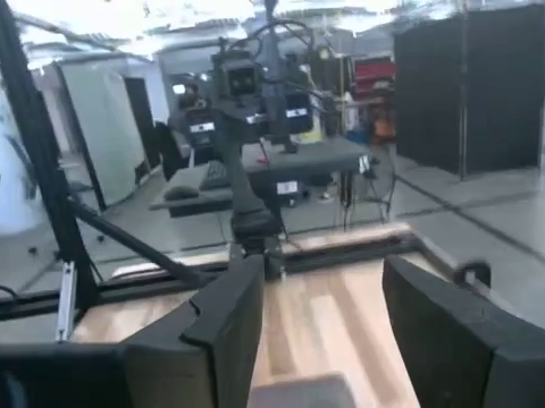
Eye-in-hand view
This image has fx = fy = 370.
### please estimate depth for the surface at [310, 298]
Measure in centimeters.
Approx. 71.3 cm

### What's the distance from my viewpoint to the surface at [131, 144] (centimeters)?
Approx. 463.6 cm

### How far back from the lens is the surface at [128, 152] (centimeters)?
Approx. 460.4 cm

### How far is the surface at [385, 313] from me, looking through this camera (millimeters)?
Approx. 629 mm

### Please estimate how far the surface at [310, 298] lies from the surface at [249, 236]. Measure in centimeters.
Approx. 18.4 cm

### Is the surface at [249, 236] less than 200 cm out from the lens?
Yes

